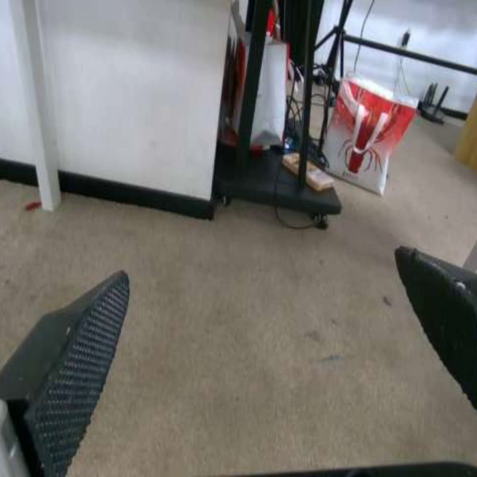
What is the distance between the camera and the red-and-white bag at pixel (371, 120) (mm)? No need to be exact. 1214 millimetres
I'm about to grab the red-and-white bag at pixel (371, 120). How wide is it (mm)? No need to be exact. 251 millimetres
